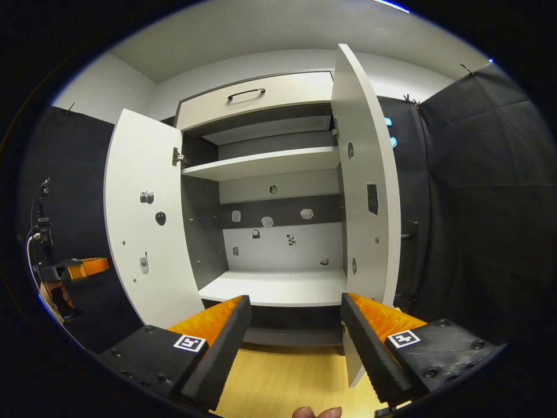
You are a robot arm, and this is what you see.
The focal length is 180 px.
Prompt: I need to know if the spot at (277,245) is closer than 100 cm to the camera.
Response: yes

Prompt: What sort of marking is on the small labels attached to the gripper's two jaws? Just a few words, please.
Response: Black-and-white square tag patterns

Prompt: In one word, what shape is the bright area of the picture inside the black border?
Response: Round

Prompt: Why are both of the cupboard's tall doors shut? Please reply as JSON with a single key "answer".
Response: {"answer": "They aren't shut; both tall doors are standing open."}

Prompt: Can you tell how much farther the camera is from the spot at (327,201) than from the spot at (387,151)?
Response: 38.8 cm

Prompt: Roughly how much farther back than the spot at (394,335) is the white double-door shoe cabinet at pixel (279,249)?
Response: 48.1 cm

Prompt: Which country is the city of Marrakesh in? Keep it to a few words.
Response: It's in Morocco

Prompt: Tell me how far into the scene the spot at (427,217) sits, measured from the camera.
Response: 42.7 cm

